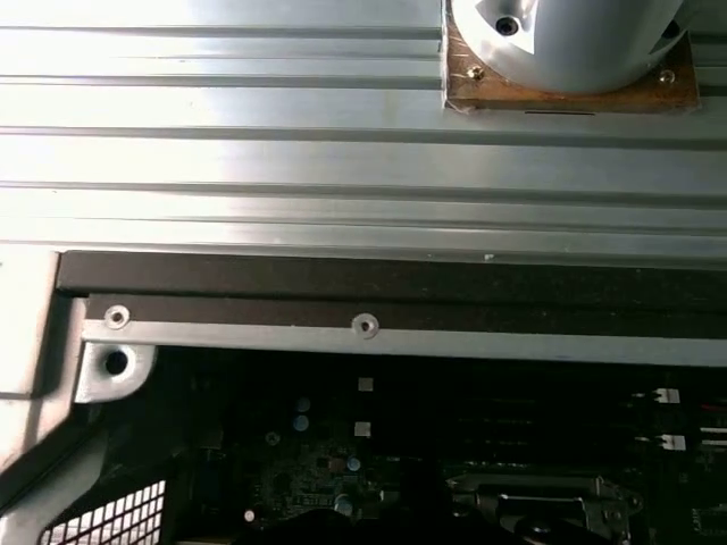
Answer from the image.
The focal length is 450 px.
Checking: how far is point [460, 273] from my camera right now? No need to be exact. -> About 9cm from the camera.
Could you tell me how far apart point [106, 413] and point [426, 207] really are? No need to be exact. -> Best guess: 22cm.
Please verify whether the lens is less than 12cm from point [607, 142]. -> no
